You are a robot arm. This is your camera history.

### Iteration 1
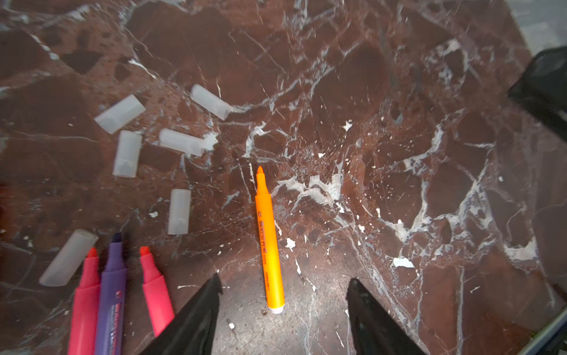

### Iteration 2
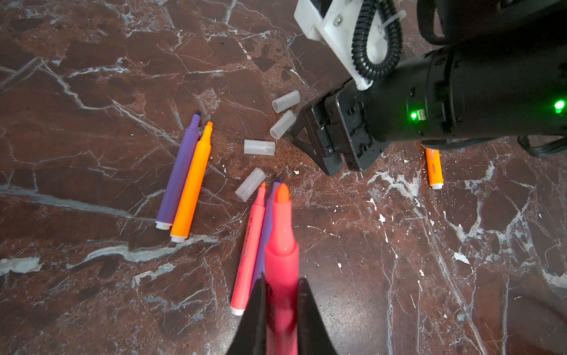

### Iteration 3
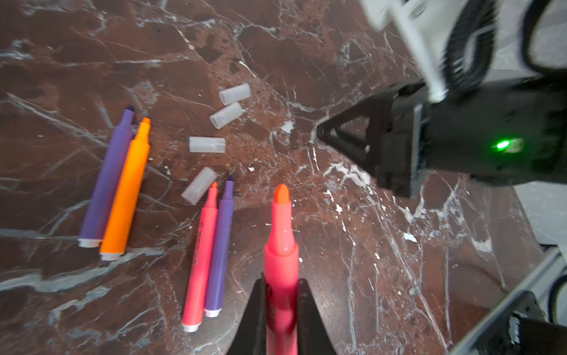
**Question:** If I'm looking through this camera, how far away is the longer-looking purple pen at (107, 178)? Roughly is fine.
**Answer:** 0.17m.

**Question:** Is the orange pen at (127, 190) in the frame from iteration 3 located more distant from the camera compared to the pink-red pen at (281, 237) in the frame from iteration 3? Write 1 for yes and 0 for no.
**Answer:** 1

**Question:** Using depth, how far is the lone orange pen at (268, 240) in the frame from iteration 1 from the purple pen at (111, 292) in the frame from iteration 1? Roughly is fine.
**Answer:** 0.12m.

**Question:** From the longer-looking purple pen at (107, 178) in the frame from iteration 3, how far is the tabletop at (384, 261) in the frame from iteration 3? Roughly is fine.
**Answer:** 0.33m.

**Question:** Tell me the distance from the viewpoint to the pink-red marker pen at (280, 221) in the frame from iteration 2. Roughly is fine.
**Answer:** 0.08m.

